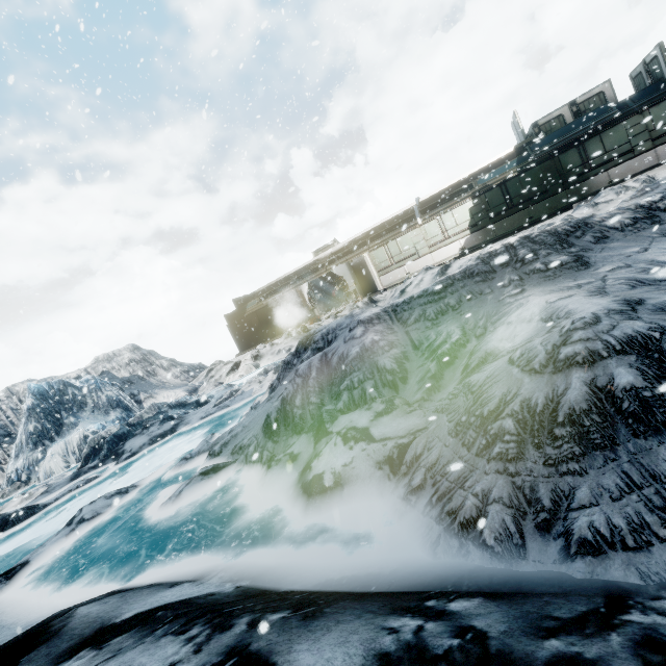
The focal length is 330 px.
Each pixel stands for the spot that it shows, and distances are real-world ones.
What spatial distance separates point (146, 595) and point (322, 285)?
32256 mm

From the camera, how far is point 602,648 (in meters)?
1.18

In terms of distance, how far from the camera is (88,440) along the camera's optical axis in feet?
42.9

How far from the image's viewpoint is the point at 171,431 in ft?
38.9

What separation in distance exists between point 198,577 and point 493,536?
2906mm

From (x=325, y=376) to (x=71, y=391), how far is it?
23.4m

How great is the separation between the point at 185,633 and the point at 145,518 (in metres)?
4.87

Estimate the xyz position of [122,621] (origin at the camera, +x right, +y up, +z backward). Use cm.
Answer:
(-156, -214, -247)

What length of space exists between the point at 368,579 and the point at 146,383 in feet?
87.1

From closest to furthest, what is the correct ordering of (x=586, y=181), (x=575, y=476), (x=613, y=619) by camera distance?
(x=613, y=619), (x=575, y=476), (x=586, y=181)

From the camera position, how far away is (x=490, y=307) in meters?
5.01

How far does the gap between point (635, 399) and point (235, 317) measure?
94.6 ft

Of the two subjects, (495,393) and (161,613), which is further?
(495,393)

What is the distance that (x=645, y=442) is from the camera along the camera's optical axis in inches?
83.4

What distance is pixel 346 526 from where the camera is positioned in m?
3.38

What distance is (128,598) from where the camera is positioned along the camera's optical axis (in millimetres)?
3053

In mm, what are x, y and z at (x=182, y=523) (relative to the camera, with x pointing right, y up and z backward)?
(-2320, -2946, -5137)

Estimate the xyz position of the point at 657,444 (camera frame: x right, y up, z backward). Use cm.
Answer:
(204, -70, -210)

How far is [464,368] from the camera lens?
4145mm

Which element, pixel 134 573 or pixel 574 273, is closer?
pixel 134 573

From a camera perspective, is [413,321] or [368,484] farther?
[413,321]

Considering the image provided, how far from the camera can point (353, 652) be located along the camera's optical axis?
1374mm

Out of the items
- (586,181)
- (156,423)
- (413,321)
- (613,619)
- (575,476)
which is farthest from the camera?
(586,181)
